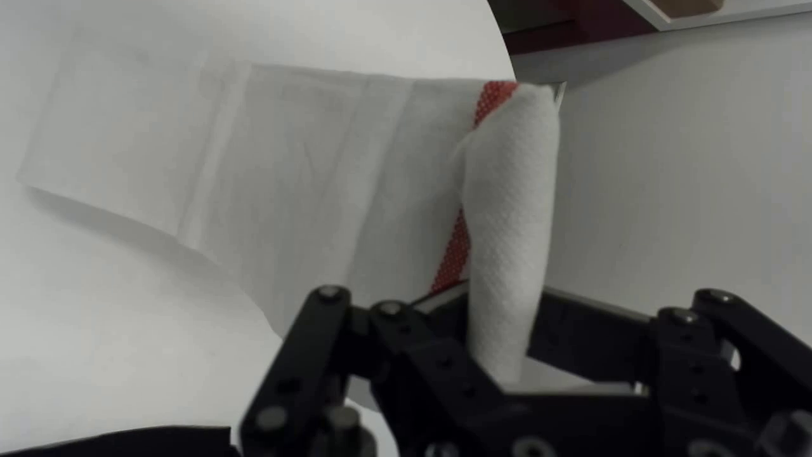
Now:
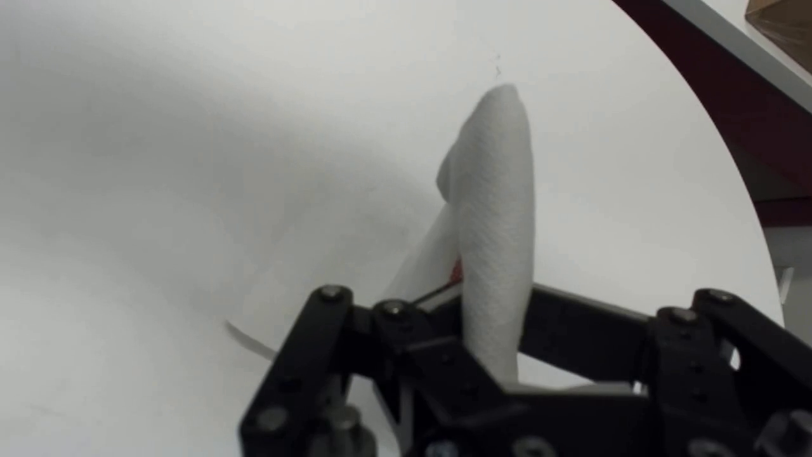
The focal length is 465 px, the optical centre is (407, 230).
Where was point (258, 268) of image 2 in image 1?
[46, 136]
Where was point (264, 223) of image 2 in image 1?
[38, 93]
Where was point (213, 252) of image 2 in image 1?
out of view
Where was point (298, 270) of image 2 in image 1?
[88, 133]
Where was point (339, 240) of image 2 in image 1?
[122, 102]
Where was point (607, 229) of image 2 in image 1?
[375, 67]
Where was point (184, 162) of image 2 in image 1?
out of view
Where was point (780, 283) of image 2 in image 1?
[557, 97]
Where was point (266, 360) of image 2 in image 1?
[82, 215]
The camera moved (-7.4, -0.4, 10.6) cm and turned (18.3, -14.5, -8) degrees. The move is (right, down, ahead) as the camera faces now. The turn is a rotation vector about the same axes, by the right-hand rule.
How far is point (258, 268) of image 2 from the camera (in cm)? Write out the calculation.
Match in image 1: (46, 136)
Lens distortion: small
Corrected for the turn = (46, 136) rotated by (-18.3, 14.5, 8) degrees = (216, 255)
Parallax in x = 216 - 258 = -42 px
Pixels from centre = 216 - 407 = -191 px
Depth = (focal length * move right - pixels from centre * move ahead) / parallax = (465 * (-7.4) - (-191) * 10.6) / (-42) = (-3441 - (-2024.6)) / (-42) = -1416.4 / (-42) = 33.7 cm
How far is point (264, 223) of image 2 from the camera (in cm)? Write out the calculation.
Match in image 1: (38, 93)
Lens distortion: small
Corrected for the turn = (38, 93) rotated by (-18.3, 14.5, 8) degrees = (221, 220)
Parallax in x = 221 - 264 = -43 px
Pixels from centre = 221 - 407 = -186 px
Depth = (focal length * move right - pixels from centre * move ahead) / parallax = (465 * (-7.4) - (-186) * 10.6) / (-43) = (-3441 - (-1971.6)) / (-43) = -1469.4 / (-43) = 34.2 cm
